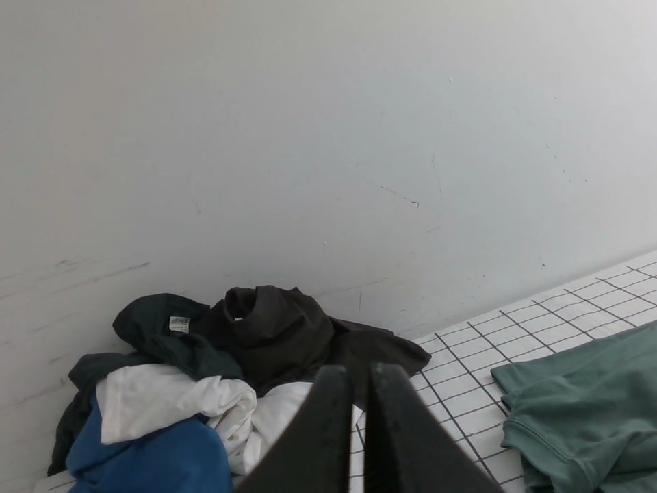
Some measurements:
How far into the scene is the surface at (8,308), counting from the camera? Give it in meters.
The surface at (8,308) sits about 0.760 meters away.
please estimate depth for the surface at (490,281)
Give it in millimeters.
I'd say 888 millimeters.
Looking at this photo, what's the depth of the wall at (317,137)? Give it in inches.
The wall at (317,137) sits about 30.8 inches away.
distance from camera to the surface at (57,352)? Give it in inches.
It's roughly 31.0 inches from the lens.
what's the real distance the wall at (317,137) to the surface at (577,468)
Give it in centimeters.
They're about 48.8 centimeters apart.
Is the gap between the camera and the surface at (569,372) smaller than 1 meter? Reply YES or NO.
YES
